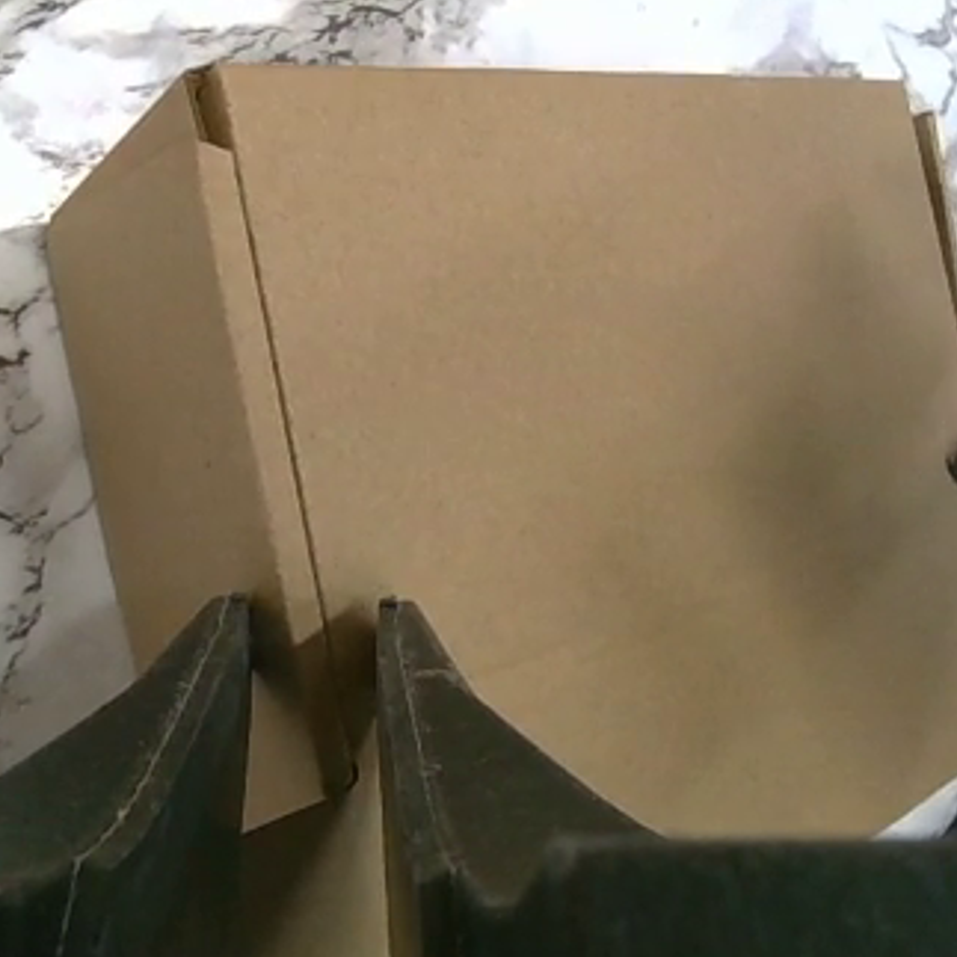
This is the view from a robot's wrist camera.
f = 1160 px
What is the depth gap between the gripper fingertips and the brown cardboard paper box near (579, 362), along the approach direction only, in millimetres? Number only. 43
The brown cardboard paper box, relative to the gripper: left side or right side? right
